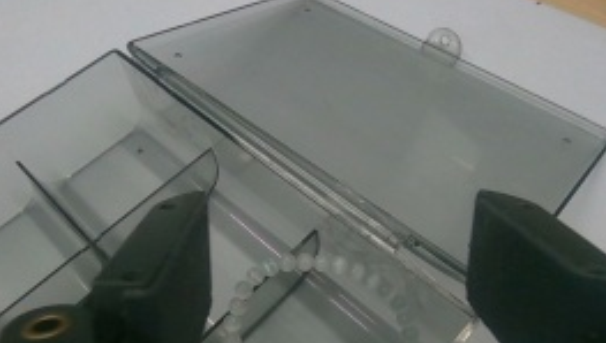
How far away does the point at 93,258 sit from the point where this was shot? (Unit: cm) Number only. Answer: 19.1
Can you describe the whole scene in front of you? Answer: An open, see-through box with dividers sits on a pale surface, with its lid folded back. A loop of pale round beads is at the lower part of the view, in front of the box's compartments. Two dark gripper fingers come in from the left and right, and a bit of tan surface shows in the top right corner.
How far is the lid at 376,93 from me, looking through this camera? (Unit: cm) Number only. Answer: 25.1
distance from camera to the point at 404,164? (Unit: cm) Number only. Answer: 22.3
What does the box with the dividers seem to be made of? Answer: Clear, grey-tinted plastic
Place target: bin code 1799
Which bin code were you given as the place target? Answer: The place target is bin code 1799.
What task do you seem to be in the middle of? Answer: I seem to be handling a string of pale beads over an open compartment box, either putting it in or taking it out.
Is the point at 24,215 in front of the point at 355,302, as seen from the camera? Answer: No
